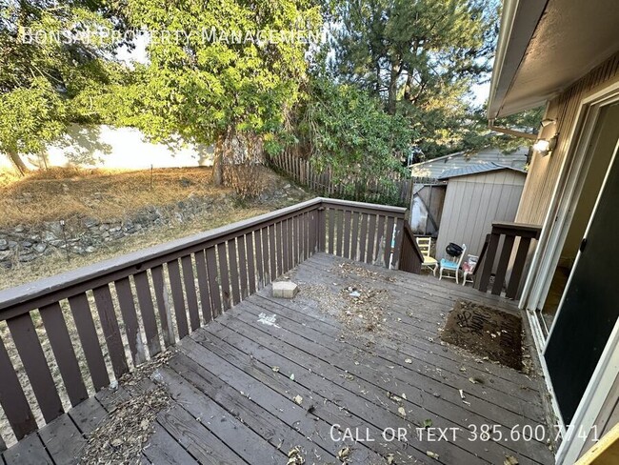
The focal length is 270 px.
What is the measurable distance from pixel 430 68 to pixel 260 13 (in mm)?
7437

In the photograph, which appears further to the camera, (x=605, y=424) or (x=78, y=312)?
(x=78, y=312)

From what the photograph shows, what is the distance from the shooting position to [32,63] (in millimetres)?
4508

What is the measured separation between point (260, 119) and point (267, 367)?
4348mm

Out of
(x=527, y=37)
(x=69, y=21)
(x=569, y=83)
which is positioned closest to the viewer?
(x=527, y=37)

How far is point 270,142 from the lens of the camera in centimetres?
523

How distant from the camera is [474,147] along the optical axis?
10.6m

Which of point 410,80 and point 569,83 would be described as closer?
point 569,83

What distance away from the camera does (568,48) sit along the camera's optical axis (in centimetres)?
173

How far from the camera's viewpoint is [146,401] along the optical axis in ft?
5.36

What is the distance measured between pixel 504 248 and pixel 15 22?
7.70 metres

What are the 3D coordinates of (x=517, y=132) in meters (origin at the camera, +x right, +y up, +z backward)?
(3.52, 1.69, -4.50)

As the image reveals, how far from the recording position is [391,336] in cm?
222

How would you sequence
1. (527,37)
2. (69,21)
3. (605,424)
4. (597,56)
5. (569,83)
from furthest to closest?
(69,21) → (569,83) → (597,56) → (527,37) → (605,424)

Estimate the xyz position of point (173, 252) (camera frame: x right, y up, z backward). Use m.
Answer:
(-1.01, -0.15, -1.98)

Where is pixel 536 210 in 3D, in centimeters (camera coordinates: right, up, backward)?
(272, 27, -318)

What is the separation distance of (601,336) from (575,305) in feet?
1.15

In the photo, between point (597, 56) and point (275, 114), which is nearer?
point (597, 56)

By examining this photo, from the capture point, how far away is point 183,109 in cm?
497

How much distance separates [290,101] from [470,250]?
5.29 metres

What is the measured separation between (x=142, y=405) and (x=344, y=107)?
5757 mm

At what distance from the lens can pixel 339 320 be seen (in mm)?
2422

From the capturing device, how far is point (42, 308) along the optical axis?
1.37 meters
